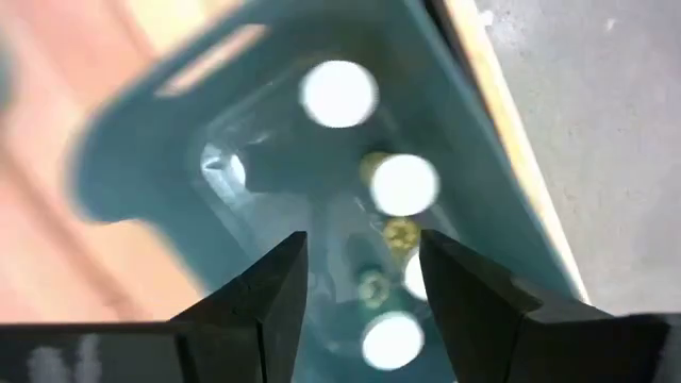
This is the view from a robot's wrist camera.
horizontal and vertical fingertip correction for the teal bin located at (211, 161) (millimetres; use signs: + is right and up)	-83, +1
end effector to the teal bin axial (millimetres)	94
